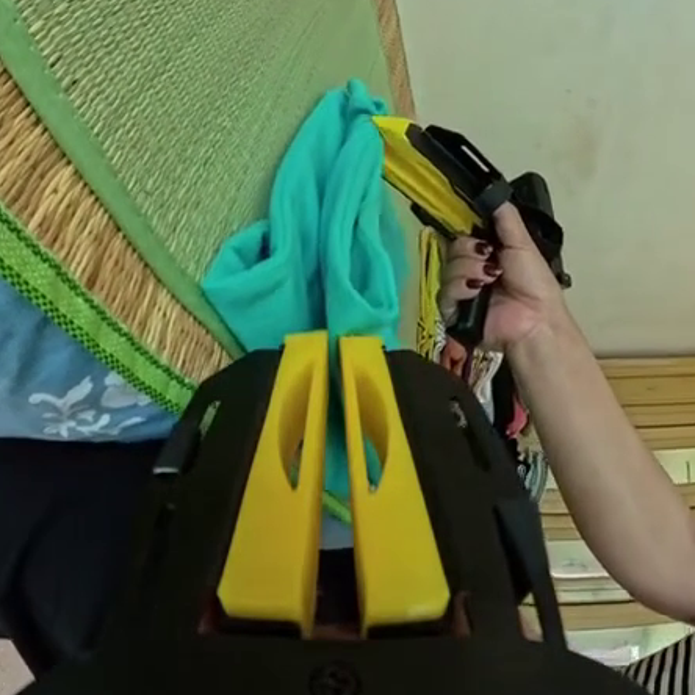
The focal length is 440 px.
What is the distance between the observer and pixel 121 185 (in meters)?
0.150

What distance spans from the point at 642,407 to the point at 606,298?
2.043 ft

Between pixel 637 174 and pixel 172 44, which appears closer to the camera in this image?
pixel 172 44

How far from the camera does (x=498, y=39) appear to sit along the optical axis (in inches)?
35.68

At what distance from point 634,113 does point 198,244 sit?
131.8 cm

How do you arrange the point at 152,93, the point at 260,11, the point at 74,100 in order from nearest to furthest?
the point at 74,100 → the point at 152,93 → the point at 260,11

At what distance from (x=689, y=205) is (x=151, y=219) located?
1666 millimetres

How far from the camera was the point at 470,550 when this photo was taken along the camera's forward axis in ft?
0.223

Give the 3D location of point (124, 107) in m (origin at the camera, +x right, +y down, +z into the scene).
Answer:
(-0.090, -0.098, 0.148)

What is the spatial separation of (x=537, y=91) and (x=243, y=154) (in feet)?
3.640

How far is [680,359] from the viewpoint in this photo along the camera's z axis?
1897mm

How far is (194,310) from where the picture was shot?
0.198m

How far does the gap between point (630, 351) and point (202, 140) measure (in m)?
2.359

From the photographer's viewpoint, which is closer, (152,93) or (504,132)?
(152,93)

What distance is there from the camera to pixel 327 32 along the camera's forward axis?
0.426 metres

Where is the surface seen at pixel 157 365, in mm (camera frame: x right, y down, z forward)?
(-80, 8, 175)

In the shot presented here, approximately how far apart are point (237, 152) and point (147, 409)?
0.158 meters

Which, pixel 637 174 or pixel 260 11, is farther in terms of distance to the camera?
pixel 637 174

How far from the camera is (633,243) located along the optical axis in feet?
4.558

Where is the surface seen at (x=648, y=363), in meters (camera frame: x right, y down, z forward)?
(1.540, 0.082, 1.942)

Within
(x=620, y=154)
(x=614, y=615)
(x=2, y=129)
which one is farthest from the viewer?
(x=614, y=615)

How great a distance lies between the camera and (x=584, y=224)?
1.375 metres

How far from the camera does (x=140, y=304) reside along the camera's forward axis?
0.166 meters
